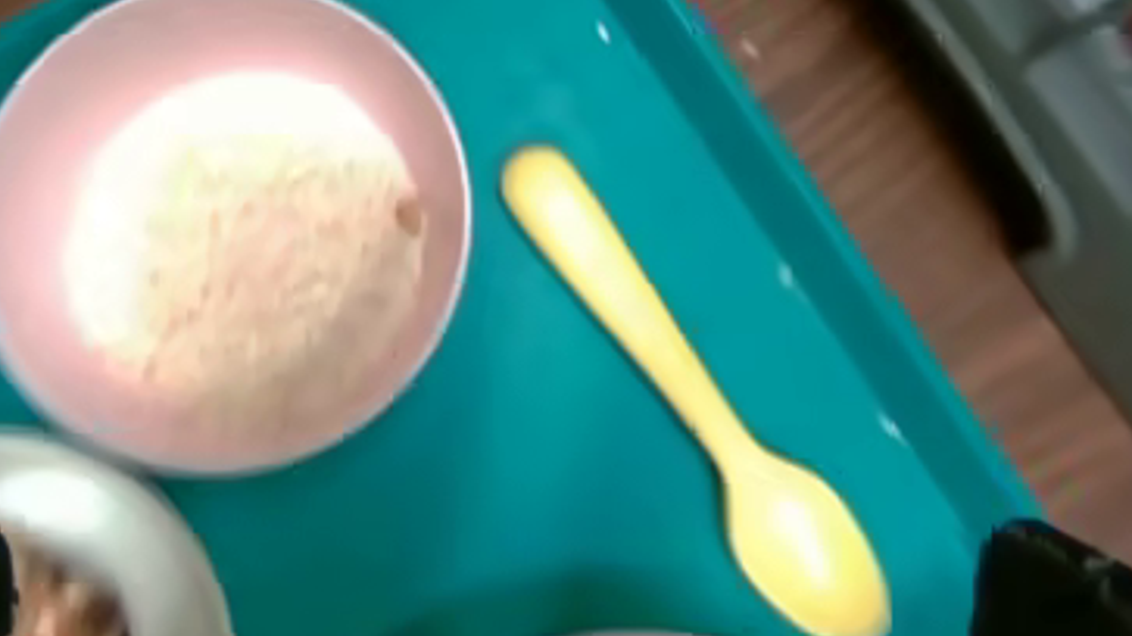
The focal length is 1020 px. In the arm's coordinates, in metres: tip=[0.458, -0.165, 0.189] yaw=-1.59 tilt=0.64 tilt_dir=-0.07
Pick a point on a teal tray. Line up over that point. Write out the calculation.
Teal tray: at (503, 525)
Spot straight below the gripper: (461, 443)
Error right in the image ≈ 0.012 m
Error up in the image ≈ -0.022 m
Image right, in the arm's axes = (cos(yaw), sin(yaw)) = (cos(-1.59), sin(-1.59)) = (-0.019, -1.000)
Image up, in the arm's axes = (-sin(yaw), cos(yaw)) = (1.000, -0.019)
Move = error right × image right + error up × image up = 0.012 × (-0.019, -1.000) + (-0.022) × (1.000, -0.019) = (-0.022, -0.012) m
Target = tip + move = (0.458, -0.165) + (-0.022, -0.012) = (0.436, -0.177) m
Length of the move = √((-0.022)² + (-0.012)²) = 0.025 m
Lined up before the move (within 0.02 m)? 0.025 ≥ 0.02, so no
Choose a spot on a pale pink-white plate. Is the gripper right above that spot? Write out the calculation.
Pale pink-white plate: at (204, 26)
Spot straight below the gripper: (461, 443)
Error right in the image ≈ -0.066 m
Error up in the image ≈ 0.103 m
Image right, in the arm's axes = (cos(yaw), sin(yaw)) = (cos(-1.59), sin(-1.59)) = (-0.019, -1.000)
Image up, in the arm's axes = (-sin(yaw), cos(yaw)) = (1.000, -0.019)
Move = error right × image right + error up × image up = -0.066 × (-0.019, -1.000) + 0.103 × (1.000, -0.019) = (0.104, 0.064) m
Target = tip + move = (0.458, -0.165) + (0.104, 0.064) = (0.562, -0.101) m
Length of the move = √(0.104² + 0.064²) = 0.122 m
Lined up (within 0.02 m)? 0.122 ≥ 0.02, so no
